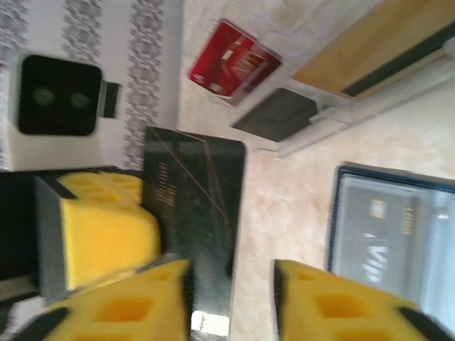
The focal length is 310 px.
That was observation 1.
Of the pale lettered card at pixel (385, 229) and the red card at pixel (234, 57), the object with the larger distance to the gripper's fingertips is the red card.
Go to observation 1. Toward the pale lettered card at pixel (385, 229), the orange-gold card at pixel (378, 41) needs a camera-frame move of 1.5 centimeters to the right, 10.6 centimeters down and 2.2 centimeters forward.
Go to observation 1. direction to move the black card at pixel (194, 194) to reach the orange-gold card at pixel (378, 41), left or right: right
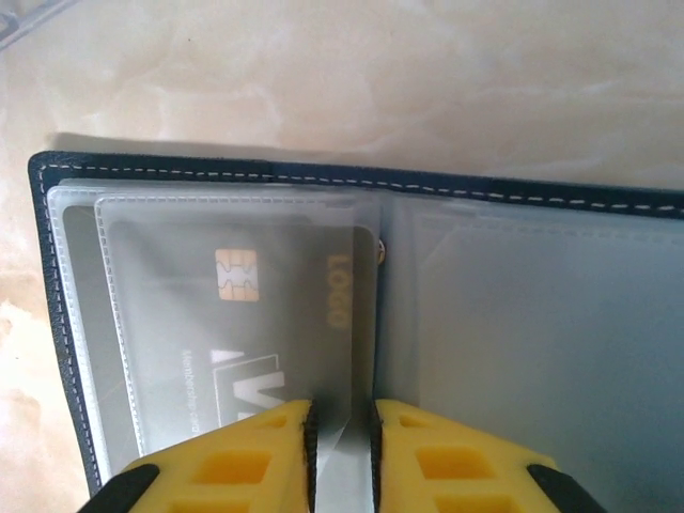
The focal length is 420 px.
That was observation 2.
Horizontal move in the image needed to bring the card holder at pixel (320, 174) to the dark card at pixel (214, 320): left.
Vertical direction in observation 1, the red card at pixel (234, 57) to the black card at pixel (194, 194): down.
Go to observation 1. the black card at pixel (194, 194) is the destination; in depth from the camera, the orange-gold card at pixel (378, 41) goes closer
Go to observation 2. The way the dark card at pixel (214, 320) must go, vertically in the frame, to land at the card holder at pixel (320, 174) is up.
